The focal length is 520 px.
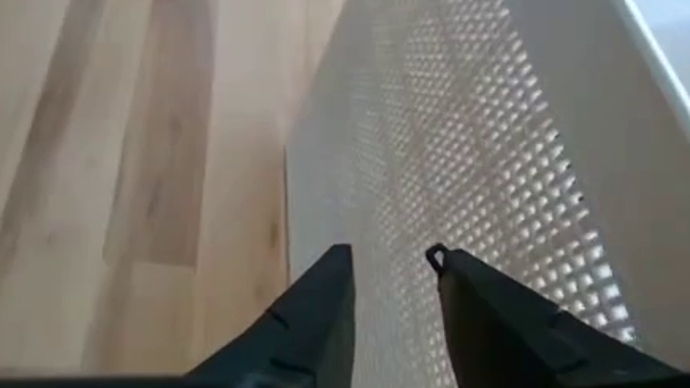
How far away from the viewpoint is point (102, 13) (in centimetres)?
31.2

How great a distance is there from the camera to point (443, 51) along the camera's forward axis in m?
0.17

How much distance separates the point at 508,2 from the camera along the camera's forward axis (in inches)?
5.70

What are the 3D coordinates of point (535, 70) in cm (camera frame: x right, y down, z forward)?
(4.9, -3.2, 13.1)

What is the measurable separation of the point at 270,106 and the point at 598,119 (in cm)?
25.2

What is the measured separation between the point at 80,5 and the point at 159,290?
0.18m

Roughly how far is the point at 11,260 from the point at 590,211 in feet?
0.76

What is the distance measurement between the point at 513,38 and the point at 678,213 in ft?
0.23

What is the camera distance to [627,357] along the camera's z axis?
6.1 centimetres

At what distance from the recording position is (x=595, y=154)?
0.355ft

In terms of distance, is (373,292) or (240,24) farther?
(240,24)

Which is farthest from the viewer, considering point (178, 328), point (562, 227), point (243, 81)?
point (243, 81)

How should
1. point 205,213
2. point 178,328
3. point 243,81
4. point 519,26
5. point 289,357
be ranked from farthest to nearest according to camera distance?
point 243,81
point 205,213
point 178,328
point 519,26
point 289,357

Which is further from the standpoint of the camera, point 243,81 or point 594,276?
point 243,81

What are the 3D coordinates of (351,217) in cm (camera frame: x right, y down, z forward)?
(0.3, 1.0, 21.8)

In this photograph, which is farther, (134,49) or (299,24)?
(299,24)

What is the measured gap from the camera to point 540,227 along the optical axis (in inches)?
4.71

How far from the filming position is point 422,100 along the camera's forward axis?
18.1 cm

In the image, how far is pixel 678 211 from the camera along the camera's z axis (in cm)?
8.9

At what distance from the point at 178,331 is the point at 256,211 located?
0.258 feet

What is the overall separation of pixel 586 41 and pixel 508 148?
3.3 centimetres

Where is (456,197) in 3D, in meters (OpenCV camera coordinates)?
(0.033, 0.001, 0.153)

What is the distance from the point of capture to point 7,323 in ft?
0.70
